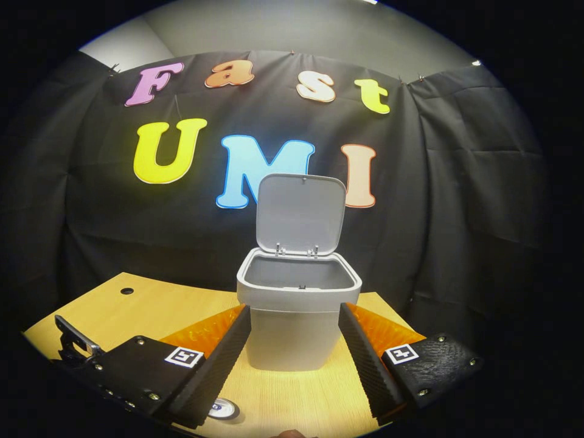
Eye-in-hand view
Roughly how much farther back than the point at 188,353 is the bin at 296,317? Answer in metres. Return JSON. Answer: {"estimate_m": 0.185}
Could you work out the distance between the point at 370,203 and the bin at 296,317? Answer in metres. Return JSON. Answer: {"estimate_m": 0.637}
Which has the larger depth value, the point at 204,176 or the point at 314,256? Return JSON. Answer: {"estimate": "point at 204,176"}
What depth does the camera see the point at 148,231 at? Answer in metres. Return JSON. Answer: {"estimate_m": 0.581}
